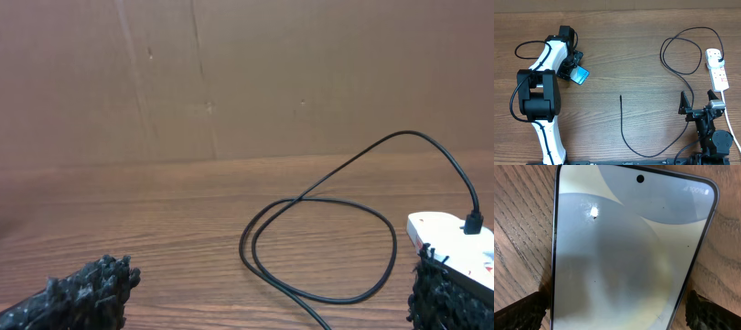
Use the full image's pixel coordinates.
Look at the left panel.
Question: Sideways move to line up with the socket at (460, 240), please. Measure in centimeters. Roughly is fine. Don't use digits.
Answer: Right eighteen centimetres.

